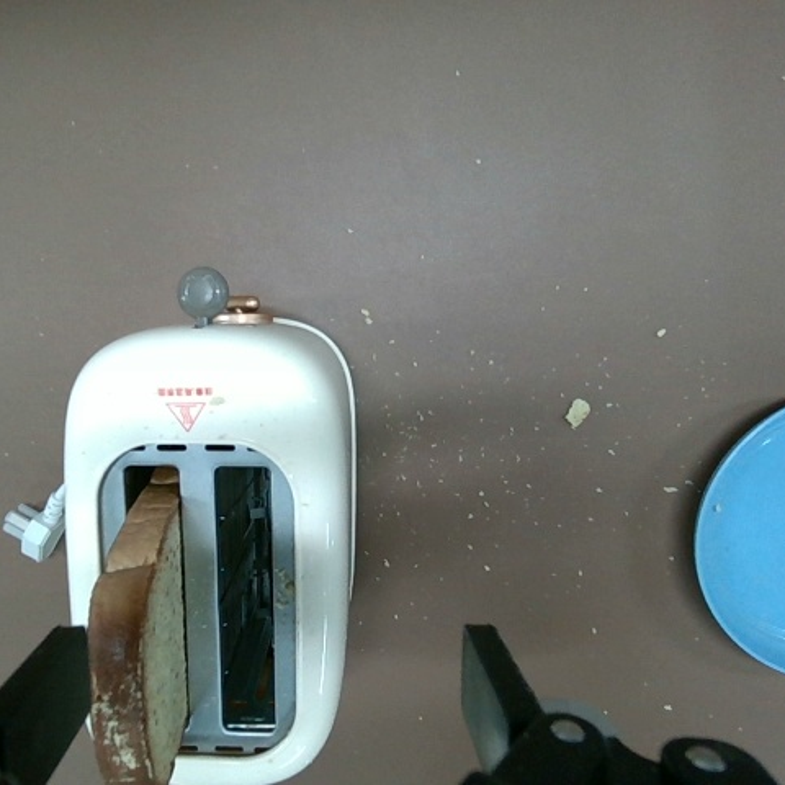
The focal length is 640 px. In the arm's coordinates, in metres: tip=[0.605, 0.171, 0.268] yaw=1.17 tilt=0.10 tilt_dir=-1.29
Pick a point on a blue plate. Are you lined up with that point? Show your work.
Blue plate: at (764, 543)
Spot straight below the gripper: (314, 500)
Gap right in the picture: about 0.292 m
Gap up in the picture: about -0.082 m
Picture right, in the arm's axes = (cos(yaw), sin(yaw)) = (cos(1.17), sin(1.17)) = (0.390, 0.921)
Picture up, in the arm's axes = (-sin(yaw), cos(yaw)) = (-0.921, 0.390)
Move = gap right * picture right + gap up * picture up = 0.292 * (0.390, 0.921) + (-0.082) * (-0.921, 0.390) = (0.189, 0.237) m
Goal = tip + move = (0.605, 0.171) + (0.189, 0.237) = (0.794, 0.408) m
Length of the move = sqrt(0.189^2 + 0.237^2) = 0.303 m
Lined up (within 0.02 m)? 0.303 >= 0.02, so no
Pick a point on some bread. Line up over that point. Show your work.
Bread: at (136, 625)
Spot straight below the gripper: (314, 500)
Gap right in the picture: about -0.059 m
Gap up in the picture: about -0.025 m
Picture right, in the arm's axes = (cos(yaw), sin(yaw)) = (cos(1.17), sin(1.17)) = (0.390, 0.921)
Picture up, in the arm's axes = (-sin(yaw), cos(yaw)) = (-0.921, 0.390)
Move = gap right * picture right + gap up * picture up = -0.059 * (0.390, 0.921) + (-0.025) * (-0.921, 0.390) = (0.000, -0.064) m
Goal = tip + move = (0.605, 0.171) + (0.000, -0.064) = (0.605, 0.107) m
Length of the move = sqrt(0.000^2 + (-0.064)^2) = 0.064 m
Lined up before moving (within 0.02 m)? 0.064 >= 0.02, so no
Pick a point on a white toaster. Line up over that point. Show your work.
White toaster: at (237, 399)
Spot straight below the gripper: (314, 500)
Gap right in the picture: about -0.033 m
Gap up in the picture: about 0.045 m
Picture right, in the arm's axes = (cos(yaw), sin(yaw)) = (cos(1.17), sin(1.17)) = (0.390, 0.921)
Picture up, in the arm's axes = (-sin(yaw), cos(yaw)) = (-0.921, 0.390)
Move = gap right * picture right + gap up * picture up = -0.033 * (0.390, 0.921) + 0.045 * (-0.921, 0.390) = (-0.054, -0.013) m
Goal = tip + move = (0.605, 0.171) + (-0.054, -0.013) = (0.551, 0.158) m
Length of the move = sqrt((-0.054)^2 + (-0.013)^2) = 0.056 m
Lined up before moving (within 0.02 m)? 0.056 >= 0.02, so no
